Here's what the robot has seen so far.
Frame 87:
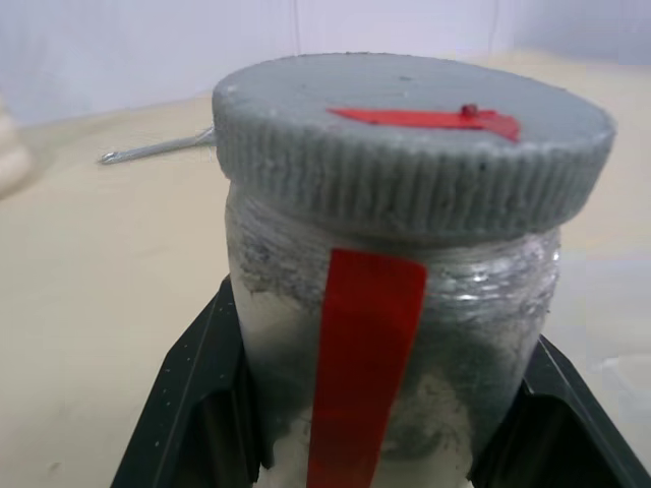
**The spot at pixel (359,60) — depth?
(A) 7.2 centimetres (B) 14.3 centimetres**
A

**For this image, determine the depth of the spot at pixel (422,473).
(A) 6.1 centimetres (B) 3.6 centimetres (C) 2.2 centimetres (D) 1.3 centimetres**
A

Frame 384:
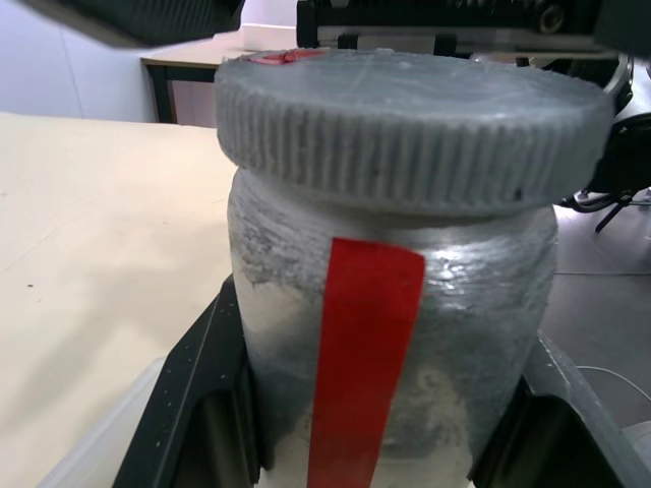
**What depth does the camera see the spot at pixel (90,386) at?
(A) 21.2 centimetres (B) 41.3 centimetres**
A

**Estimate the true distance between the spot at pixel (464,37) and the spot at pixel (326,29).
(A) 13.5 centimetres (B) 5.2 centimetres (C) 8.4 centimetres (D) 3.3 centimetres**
D

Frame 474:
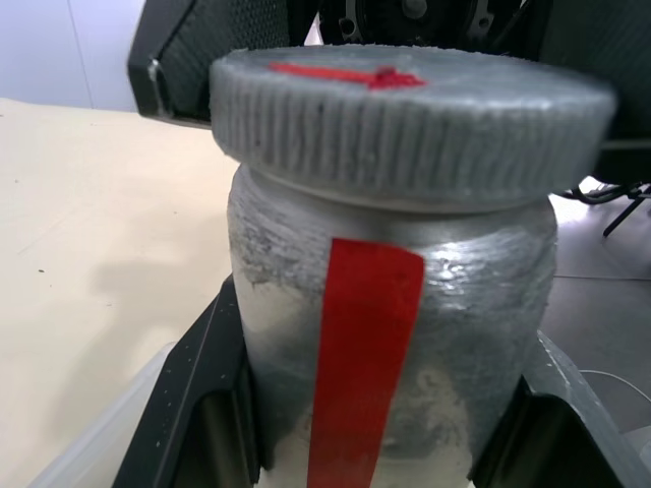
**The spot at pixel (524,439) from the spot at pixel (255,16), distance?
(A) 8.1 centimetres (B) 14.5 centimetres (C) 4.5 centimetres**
A

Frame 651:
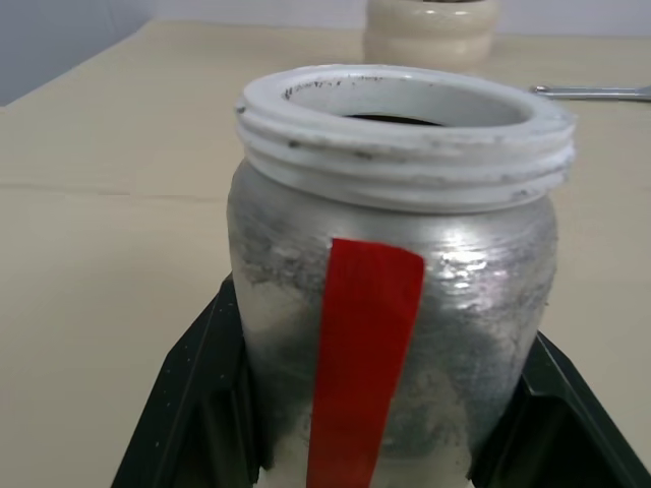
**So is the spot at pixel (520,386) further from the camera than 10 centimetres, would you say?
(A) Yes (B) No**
B

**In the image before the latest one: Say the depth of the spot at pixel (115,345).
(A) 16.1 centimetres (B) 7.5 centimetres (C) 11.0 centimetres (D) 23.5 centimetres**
D

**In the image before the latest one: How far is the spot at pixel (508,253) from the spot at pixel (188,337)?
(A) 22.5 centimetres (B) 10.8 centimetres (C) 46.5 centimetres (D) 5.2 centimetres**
D

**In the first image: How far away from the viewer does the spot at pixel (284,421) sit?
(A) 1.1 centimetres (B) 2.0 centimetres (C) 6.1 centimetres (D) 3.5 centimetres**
C

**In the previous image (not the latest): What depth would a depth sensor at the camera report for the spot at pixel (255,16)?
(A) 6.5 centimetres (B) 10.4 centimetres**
A

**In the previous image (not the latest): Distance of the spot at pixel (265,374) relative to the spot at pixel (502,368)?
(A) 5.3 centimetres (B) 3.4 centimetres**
B

